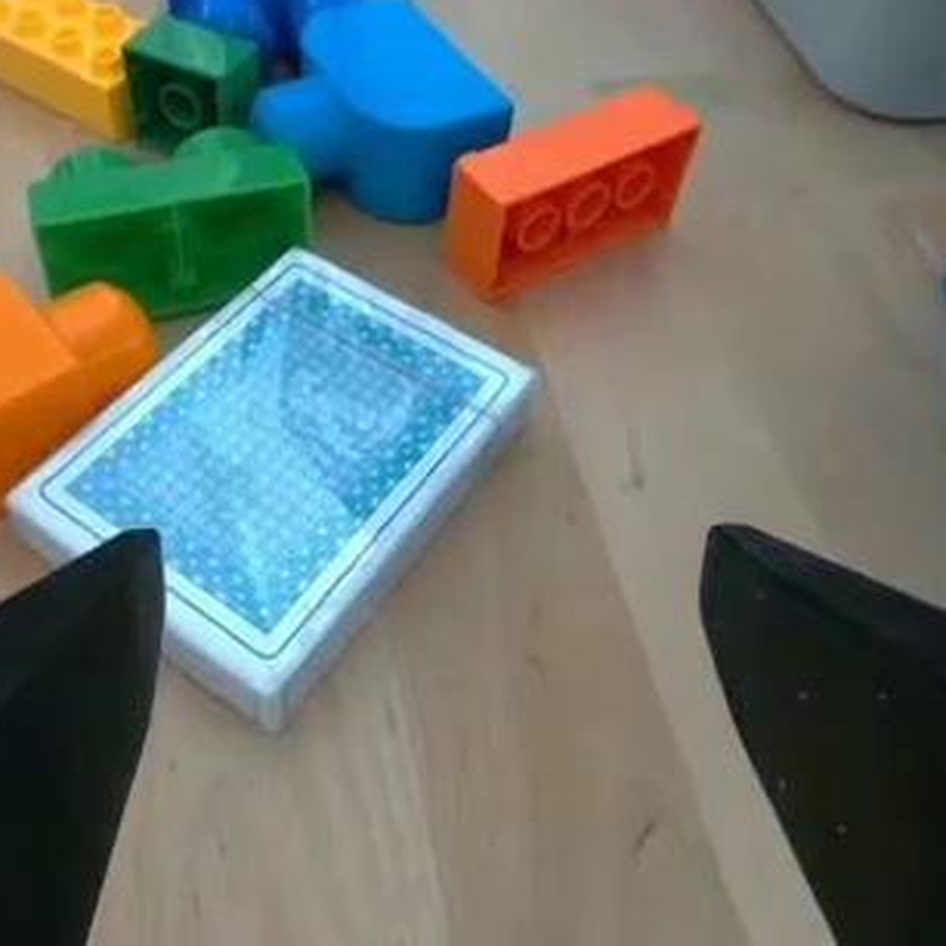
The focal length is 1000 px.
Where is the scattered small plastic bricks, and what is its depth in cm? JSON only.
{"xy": [236, 81], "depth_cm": 26.8}
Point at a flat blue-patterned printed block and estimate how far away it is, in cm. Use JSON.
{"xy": [276, 462], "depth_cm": 19.7}
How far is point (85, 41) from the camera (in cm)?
28.6
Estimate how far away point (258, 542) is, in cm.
18.5
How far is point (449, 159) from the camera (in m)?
0.255
